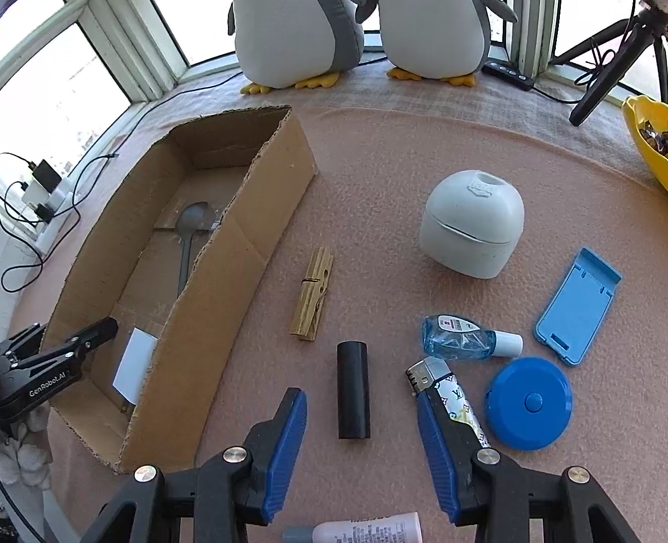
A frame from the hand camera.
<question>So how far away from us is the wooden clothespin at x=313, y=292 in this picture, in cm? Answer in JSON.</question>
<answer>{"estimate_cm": 18.6}</answer>
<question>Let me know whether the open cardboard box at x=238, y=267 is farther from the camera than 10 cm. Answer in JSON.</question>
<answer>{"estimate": true}</answer>
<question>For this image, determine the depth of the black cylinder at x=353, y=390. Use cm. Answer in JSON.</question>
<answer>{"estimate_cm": 15.0}</answer>
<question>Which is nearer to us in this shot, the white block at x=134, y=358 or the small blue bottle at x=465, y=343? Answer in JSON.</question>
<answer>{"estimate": "small blue bottle"}</answer>
